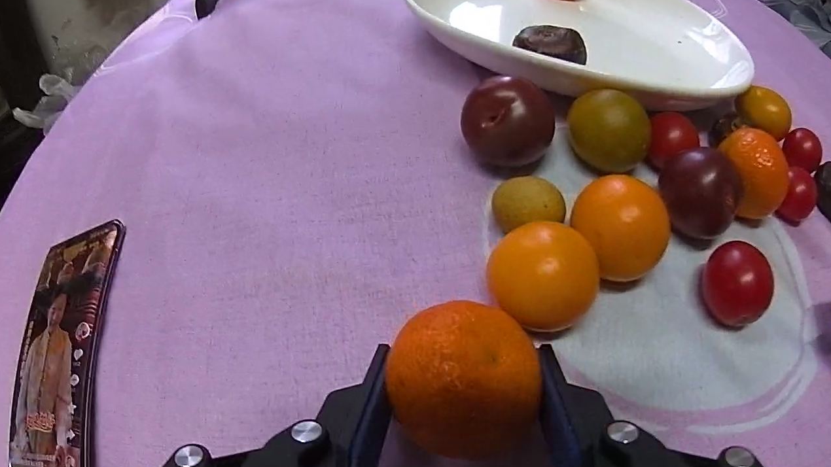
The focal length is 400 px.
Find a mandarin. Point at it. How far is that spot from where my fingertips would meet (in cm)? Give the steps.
Where the fingertips would meet: pixel (462, 362), depth ≈ 13.1 cm
Mandarin: pixel (463, 380), depth ≈ 8.9 cm
Ahead = object depth - fingertip depth = 8.9 - 13.1 = -4.2 cm
Right of the fingertips ≈ 0.0 cm
Down from the fingertips ≈ -0.7 cm
Straight-line distance = sqrt(ahead^2 + right^2 + down^2) = sqrt((-4.2)^2 + 0.0^2 + (-0.7)^2) = 4.3 cm
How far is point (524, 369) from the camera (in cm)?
9.7
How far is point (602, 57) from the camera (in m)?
0.235
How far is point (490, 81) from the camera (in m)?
0.161
